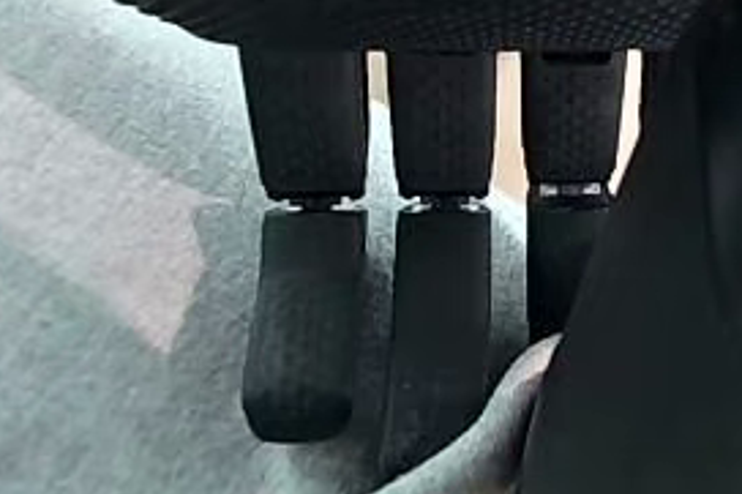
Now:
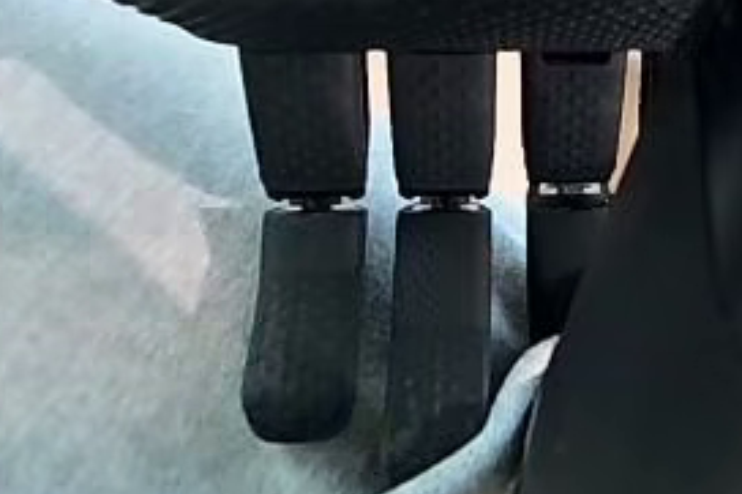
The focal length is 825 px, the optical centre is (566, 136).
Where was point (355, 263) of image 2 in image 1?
moved
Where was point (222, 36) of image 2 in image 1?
on the gripper
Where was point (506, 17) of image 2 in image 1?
on the gripper
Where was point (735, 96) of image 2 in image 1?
on the gripper
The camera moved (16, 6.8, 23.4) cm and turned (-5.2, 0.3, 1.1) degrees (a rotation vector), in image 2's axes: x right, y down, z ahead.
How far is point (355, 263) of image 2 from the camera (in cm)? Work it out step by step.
In image 1: it moved, so can't triangulate
Depth by eye ≈ 12.4 cm
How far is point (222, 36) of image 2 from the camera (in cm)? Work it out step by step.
In image 1: it moves with the camera, so can't triangulate
Depth by eye ≈ 8.6 cm
